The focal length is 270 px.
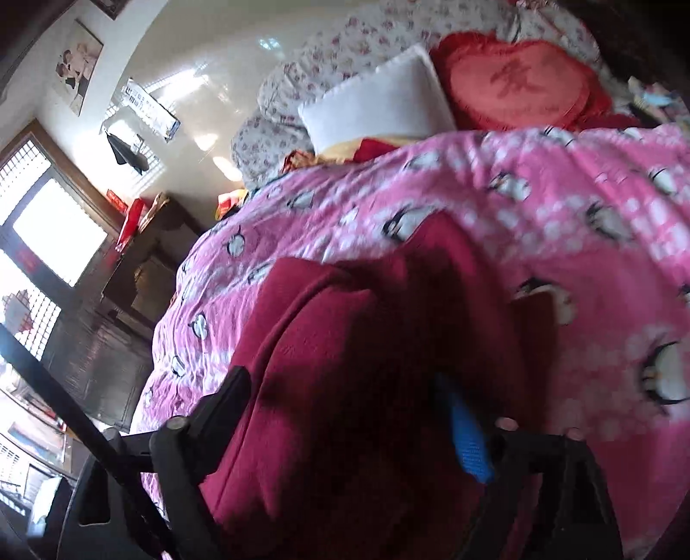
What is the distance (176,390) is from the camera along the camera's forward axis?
341 millimetres

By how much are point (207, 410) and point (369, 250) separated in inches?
6.88

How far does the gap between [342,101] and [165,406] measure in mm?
756

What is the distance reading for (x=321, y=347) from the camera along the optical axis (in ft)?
0.333

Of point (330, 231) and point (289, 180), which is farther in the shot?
point (289, 180)

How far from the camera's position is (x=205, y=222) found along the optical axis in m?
1.674

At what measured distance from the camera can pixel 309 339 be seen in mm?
105

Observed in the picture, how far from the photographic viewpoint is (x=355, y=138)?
53.8cm

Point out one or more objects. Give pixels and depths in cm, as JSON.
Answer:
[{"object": "garment", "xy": [345, 366], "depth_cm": 9.9}]

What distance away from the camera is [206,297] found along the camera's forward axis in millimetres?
348

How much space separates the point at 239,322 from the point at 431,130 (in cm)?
53.2

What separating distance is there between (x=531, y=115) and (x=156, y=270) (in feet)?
9.087

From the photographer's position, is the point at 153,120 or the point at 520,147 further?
the point at 153,120

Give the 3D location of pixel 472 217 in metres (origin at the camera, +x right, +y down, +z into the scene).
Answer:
(0.108, -0.065, 0.191)

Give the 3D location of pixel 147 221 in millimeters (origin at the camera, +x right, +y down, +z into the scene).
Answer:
(-1312, -512, 1405)

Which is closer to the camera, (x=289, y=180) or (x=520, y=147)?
(x=520, y=147)

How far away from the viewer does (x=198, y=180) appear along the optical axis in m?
1.364

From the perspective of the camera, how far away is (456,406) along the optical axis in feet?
0.258
